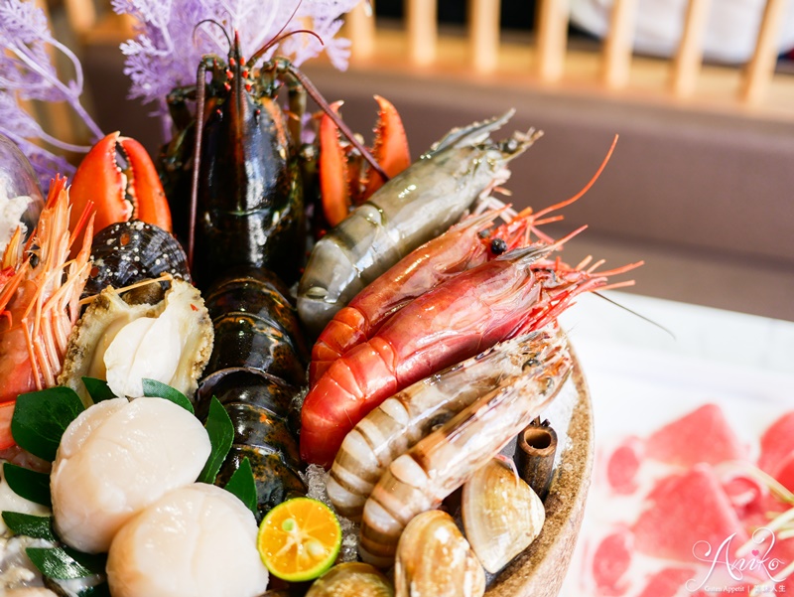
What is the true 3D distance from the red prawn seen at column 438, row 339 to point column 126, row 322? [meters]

0.128

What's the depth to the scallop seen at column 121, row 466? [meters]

0.387

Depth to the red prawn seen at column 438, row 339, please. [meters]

0.445

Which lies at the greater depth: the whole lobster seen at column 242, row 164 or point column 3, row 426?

whole lobster seen at column 242, row 164

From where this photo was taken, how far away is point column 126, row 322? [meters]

0.436

